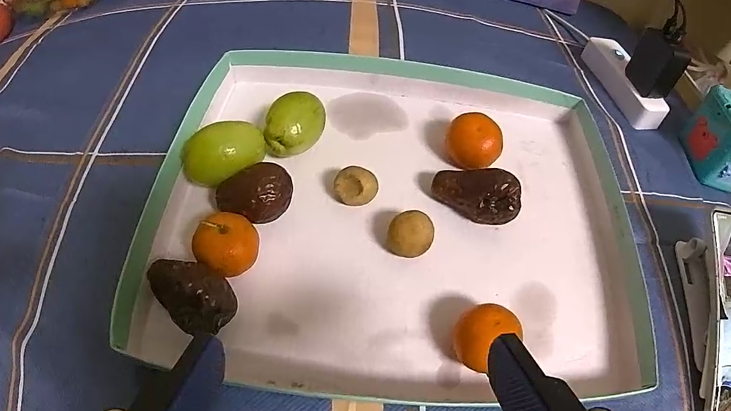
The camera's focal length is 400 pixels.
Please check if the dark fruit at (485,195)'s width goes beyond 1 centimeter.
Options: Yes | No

Yes

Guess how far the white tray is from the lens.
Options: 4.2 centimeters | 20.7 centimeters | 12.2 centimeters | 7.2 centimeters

20.7 centimeters

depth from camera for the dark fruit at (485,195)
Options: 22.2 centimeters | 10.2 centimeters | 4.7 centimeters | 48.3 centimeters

22.2 centimeters

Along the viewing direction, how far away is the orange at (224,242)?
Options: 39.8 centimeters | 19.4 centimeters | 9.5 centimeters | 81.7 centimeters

19.4 centimeters

